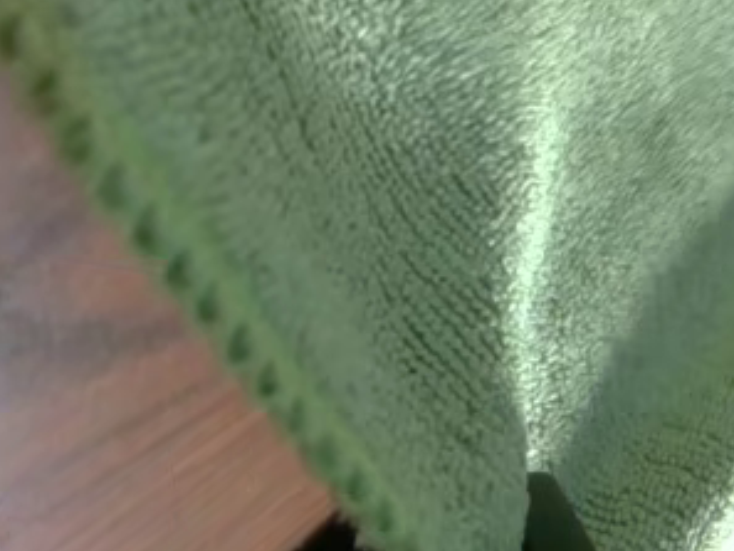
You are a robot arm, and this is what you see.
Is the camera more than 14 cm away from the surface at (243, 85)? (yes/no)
no
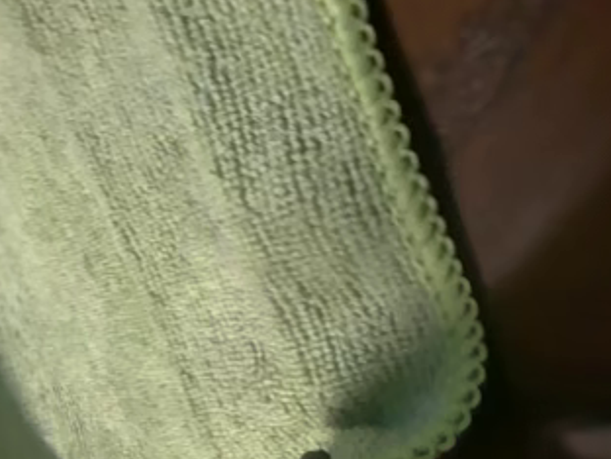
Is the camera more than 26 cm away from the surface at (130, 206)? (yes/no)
no
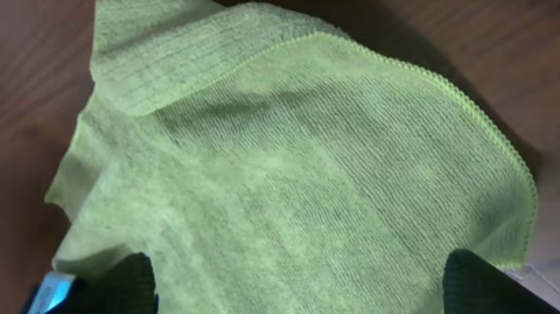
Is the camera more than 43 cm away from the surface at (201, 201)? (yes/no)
no
